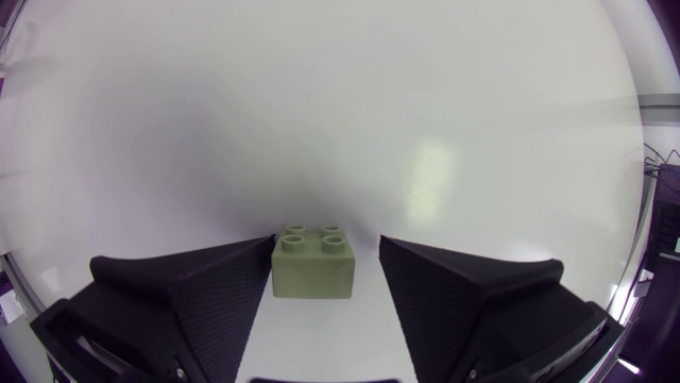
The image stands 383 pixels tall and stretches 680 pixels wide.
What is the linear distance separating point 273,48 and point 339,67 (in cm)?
3.5

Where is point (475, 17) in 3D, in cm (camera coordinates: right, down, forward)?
(9.5, -10.6, 11.1)

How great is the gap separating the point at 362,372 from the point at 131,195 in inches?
7.57

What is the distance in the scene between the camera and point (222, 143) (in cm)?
11.0

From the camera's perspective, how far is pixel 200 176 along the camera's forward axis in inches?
4.35

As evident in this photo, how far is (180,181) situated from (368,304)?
0.405 ft

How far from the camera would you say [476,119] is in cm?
11.7

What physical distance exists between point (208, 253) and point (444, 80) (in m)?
0.14

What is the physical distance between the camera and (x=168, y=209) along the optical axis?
0.11 m

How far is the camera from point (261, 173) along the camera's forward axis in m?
0.11

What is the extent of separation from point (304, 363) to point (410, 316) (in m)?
0.10

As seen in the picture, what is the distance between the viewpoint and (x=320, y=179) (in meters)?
0.12

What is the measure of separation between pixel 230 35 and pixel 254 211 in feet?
0.31

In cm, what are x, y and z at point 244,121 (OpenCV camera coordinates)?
(-4.1, -2.8, 11.0)

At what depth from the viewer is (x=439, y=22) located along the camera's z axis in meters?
0.11

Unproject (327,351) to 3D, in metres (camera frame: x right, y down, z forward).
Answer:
(-0.002, 0.109, 0.125)

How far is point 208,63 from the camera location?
10.5cm

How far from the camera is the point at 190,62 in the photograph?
10.4cm
